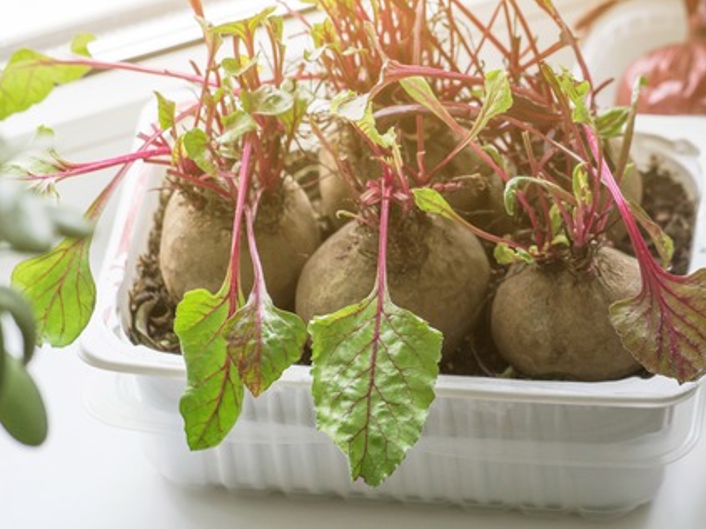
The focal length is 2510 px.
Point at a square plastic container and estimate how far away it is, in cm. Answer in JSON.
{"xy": [464, 413], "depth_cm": 97.3}
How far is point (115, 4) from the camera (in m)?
1.159
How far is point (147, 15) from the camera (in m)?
1.169
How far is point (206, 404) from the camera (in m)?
0.895
